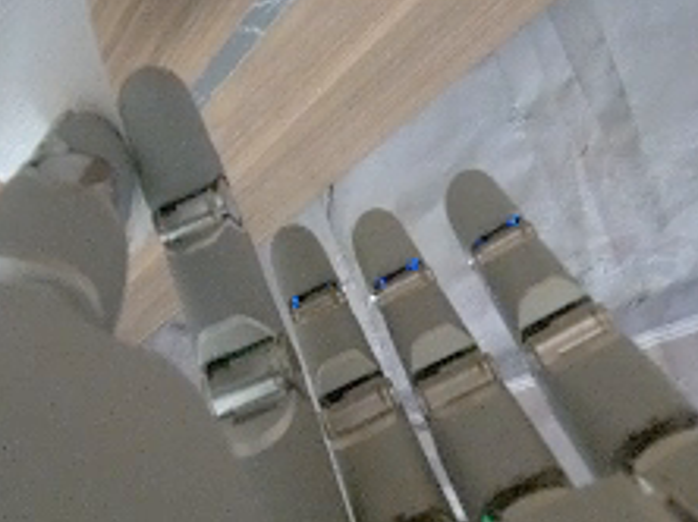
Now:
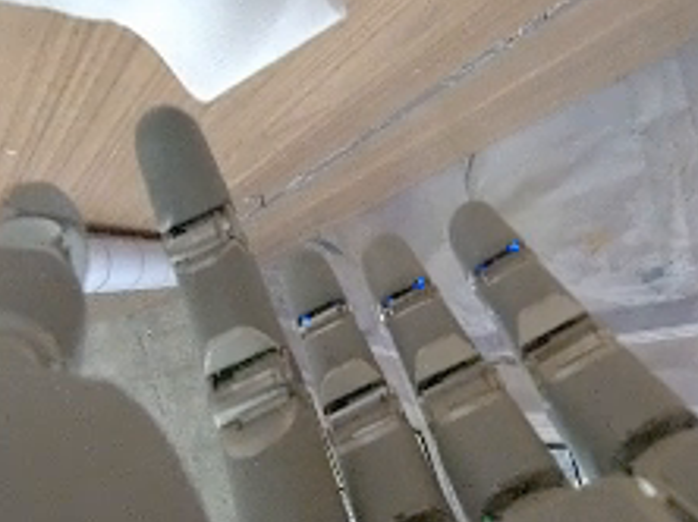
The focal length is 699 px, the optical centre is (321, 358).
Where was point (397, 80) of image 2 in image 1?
[163, 20]
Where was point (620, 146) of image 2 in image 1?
[503, 139]
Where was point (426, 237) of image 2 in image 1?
hidden
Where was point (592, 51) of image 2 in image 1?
out of view
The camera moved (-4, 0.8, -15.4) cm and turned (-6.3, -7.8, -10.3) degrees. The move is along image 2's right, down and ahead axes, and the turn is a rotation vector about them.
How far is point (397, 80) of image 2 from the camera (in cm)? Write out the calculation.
Match in image 1: (163, 20)
Lens distortion: small, but non-square pixels can throw off triangulation
Depth ≈ 36.4 cm
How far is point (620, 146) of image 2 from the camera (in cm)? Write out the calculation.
Match in image 1: (503, 139)
Lens distortion: small, but non-square pixels can throw off triangulation
Depth ≈ 59.4 cm
